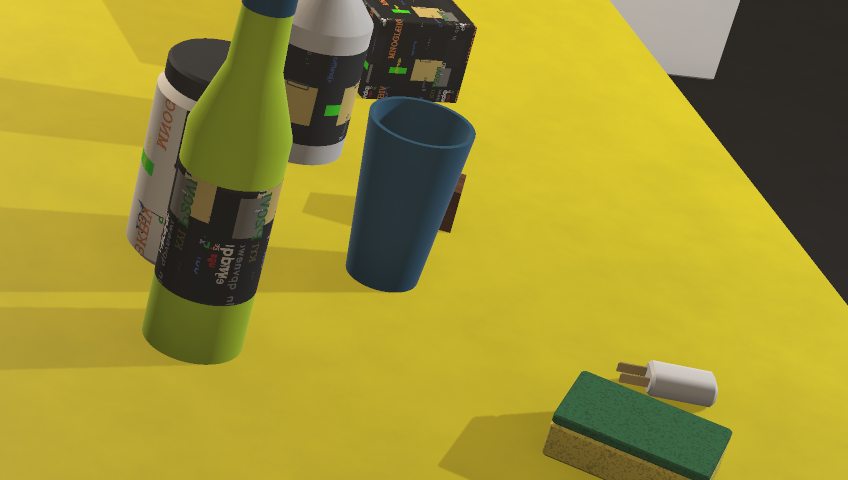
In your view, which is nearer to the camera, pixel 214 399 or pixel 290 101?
pixel 214 399

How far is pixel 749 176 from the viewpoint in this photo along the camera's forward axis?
3.360 metres

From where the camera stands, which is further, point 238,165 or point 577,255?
point 577,255

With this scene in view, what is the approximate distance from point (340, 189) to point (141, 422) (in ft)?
1.135

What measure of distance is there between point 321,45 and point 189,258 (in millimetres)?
289

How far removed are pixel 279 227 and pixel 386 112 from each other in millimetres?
112

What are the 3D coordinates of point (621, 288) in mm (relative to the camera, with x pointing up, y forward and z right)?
(-32, 1502, 132)

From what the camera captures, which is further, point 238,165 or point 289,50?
point 289,50

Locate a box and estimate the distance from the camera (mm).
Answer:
[416,50], 1662 mm

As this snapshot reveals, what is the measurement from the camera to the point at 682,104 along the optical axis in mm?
1809

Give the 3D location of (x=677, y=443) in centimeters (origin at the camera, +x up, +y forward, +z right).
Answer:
(-11.7, 128.6, 14.5)

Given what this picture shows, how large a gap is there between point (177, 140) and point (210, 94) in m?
0.105

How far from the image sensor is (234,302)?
50.27 inches

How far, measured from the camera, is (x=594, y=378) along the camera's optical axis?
1.328 m

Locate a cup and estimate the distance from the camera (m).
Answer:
(404,189), 1.376 m

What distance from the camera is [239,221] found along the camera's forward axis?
49.12 inches

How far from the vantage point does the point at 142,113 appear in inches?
61.24

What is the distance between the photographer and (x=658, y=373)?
4.522 ft

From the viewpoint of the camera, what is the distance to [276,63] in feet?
4.008
